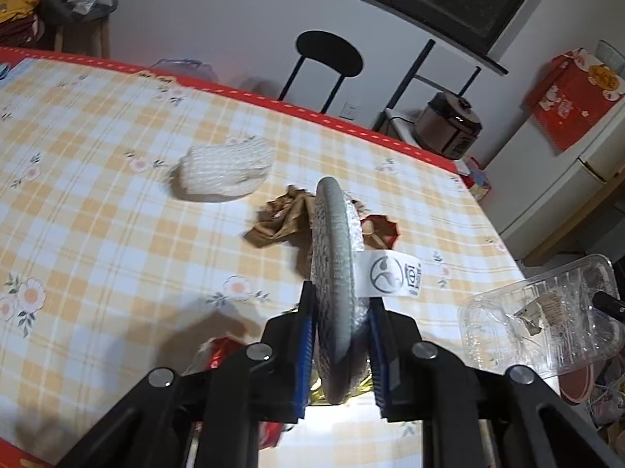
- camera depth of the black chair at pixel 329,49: 96.2 cm
